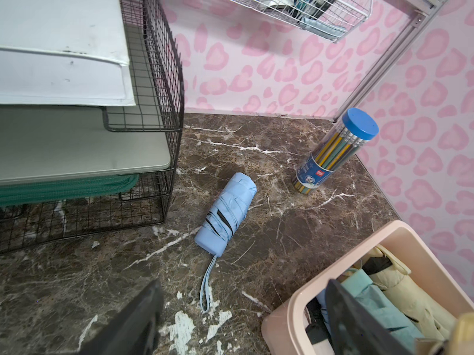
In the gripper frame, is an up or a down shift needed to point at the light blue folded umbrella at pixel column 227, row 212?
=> down
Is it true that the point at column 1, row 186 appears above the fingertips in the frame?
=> yes
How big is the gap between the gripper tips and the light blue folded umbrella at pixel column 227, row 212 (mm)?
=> 271 mm
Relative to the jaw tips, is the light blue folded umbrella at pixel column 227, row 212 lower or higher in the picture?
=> higher
